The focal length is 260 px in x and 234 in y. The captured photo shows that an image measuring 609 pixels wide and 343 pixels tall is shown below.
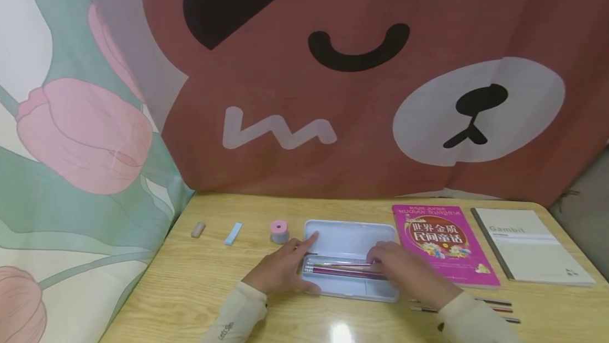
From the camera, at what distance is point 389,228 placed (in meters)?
0.602

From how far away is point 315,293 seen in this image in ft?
1.825

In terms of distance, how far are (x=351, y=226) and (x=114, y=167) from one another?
0.545 metres

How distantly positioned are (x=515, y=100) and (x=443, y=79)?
161 millimetres

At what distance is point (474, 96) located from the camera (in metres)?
0.550

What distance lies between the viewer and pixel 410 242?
2.139 feet

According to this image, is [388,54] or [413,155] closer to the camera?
[388,54]

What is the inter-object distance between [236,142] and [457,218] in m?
0.603

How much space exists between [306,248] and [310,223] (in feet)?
0.226

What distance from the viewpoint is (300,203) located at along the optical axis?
782mm

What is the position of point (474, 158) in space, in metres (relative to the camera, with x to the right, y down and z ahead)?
(0.409, -0.036, 0.661)

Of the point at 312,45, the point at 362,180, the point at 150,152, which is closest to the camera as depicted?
the point at 312,45

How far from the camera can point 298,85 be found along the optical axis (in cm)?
55.4

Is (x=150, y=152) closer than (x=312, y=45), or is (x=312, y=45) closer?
(x=312, y=45)

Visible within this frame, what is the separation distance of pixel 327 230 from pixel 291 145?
0.247 meters

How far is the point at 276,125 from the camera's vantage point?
2.048 ft

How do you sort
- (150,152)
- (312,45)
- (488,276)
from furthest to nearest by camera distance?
(150,152), (488,276), (312,45)

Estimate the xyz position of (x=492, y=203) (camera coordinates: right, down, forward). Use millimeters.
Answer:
(508, 96, 750)

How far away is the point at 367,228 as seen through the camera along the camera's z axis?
0.613 metres

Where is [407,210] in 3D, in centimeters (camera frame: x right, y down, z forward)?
(27.6, 11.4, 72.8)

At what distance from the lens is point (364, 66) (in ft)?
1.731

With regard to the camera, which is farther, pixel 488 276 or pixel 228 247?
pixel 228 247

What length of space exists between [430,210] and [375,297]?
306mm
